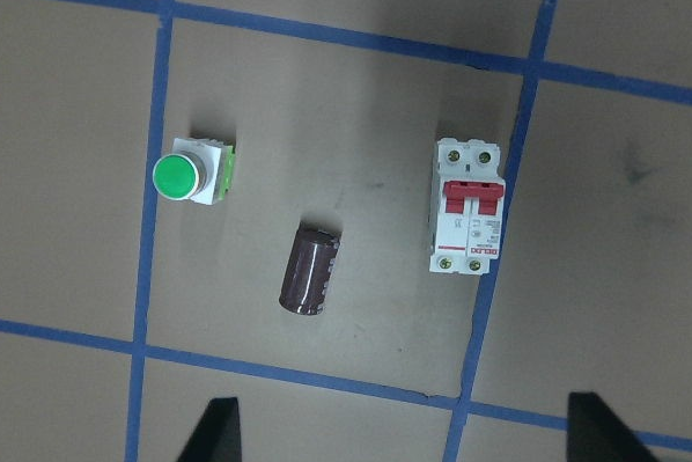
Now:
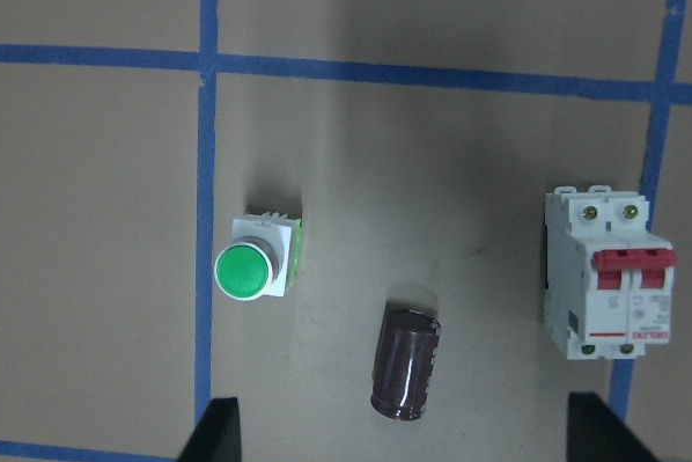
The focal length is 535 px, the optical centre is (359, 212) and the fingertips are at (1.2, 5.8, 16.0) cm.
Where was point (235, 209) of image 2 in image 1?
[180, 133]
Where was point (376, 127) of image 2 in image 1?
[303, 76]
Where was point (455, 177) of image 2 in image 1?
[363, 124]
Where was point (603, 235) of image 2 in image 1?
[462, 174]
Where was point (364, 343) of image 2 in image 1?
[279, 255]
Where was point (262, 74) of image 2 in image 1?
[211, 23]
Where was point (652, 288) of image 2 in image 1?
[487, 215]
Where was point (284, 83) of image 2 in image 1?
[229, 32]
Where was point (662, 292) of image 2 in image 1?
[495, 218]
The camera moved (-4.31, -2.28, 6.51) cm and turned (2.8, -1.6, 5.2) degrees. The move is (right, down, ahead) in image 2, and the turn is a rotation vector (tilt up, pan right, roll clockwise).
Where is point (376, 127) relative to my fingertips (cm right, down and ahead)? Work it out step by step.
In image 1: (303, 76)
Lens distortion: small
With the camera's turn undone = (303, 76) rotated by (-2.8, 1.6, -5.2) degrees = (308, 109)
Shift in x = 308 - 376 = -68 px
Pixels from centre = 308 - 359 = -51 px
Depth = (focal length * move right - pixels from centre * move ahead) / shift = (535 * (-4.31) - (-51) * 6.51) / (-68) = (-2305.85 - (-332.01)) / (-68) = -1973.84 / (-68) = 29.0 cm
Right of the camera = (x - centre x) * depth / focal length = (376 - 359) * 29.0 / 535 = 0.9 cm
Down from the camera = (y - centre y) * depth / focal length = (127 - 212) * 29.0 / 535 = -4.6 cm
From the fingertips = (right, down, depth) - fingertips = (0.9, -4.6, 29.0) - (1.2, 5.8, 16.0) = (-0.3, -10.4, 13.0) cm
Between the fingers? no
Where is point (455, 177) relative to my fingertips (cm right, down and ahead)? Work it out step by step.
In image 1: (363, 124)
Lens distortion: small
With the camera's turn undone = (363, 124) rotated by (-2.8, 1.6, -5.2) degrees = (371, 150)
Shift in x = 371 - 455 = -84 px
Pixels from centre = 371 - 359 = 12 px
Depth = (focal length * move right - pixels from centre * move ahead) / shift = (535 * (-4.31) - 12 * 6.51) / (-84) = (-2305.85 - 78.12) / (-84) = -2383.97 / (-84) = 28.4 cm
Right of the camera = (x - centre x) * depth / focal length = (455 - 359) * 28.4 / 535 = 5.1 cm
Down from the camera = (y - centre y) * depth / focal length = (177 - 212) * 28.4 / 535 = -1.9 cm
From the fingertips = (right, down, depth) - fingertips = (5.1, -1.9, 28.4) - (1.2, 5.8, 16.0) = (3.9, -7.7, 12.4) cm
Between the fingers? no
